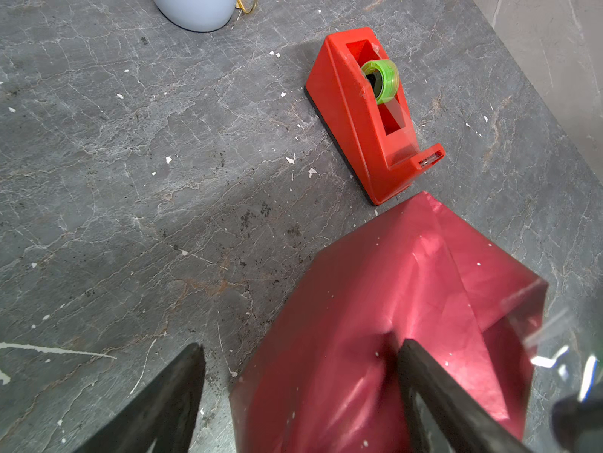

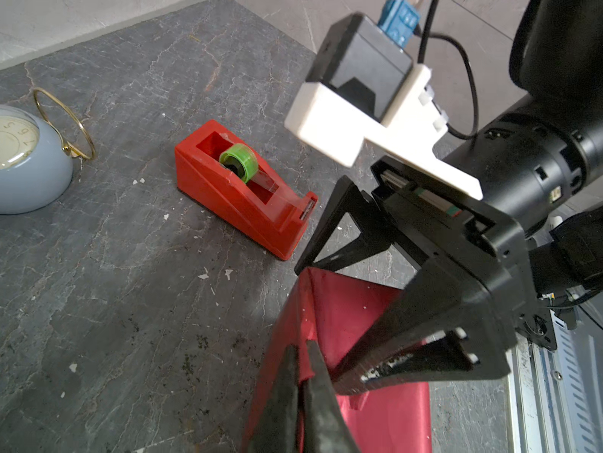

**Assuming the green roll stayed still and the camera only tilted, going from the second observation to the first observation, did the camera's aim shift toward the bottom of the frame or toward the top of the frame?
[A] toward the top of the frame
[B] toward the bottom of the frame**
[B]

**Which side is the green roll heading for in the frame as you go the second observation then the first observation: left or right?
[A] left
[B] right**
[B]

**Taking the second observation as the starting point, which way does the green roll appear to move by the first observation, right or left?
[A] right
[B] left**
[A]

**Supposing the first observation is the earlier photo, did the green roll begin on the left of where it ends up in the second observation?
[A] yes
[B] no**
[B]

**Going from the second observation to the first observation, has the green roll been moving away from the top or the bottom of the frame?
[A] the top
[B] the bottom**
[B]

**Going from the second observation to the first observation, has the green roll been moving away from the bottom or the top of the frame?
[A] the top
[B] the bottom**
[B]

